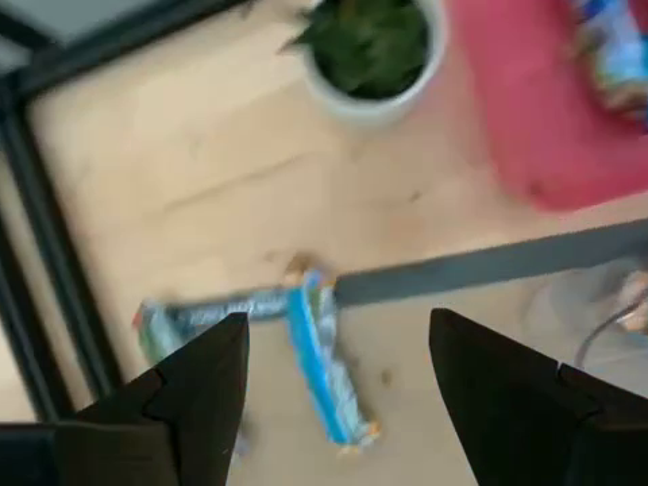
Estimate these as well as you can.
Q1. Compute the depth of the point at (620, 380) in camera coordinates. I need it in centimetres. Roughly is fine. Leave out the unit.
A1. 30

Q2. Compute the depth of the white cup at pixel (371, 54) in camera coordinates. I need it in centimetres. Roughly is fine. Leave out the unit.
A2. 22

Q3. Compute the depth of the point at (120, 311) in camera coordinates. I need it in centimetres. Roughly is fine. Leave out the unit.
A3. 33

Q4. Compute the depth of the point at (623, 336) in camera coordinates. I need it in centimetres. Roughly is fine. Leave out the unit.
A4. 30

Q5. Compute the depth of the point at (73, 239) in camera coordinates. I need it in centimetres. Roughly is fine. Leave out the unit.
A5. 33

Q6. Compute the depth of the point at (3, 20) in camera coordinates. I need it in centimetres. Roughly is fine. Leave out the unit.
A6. 31

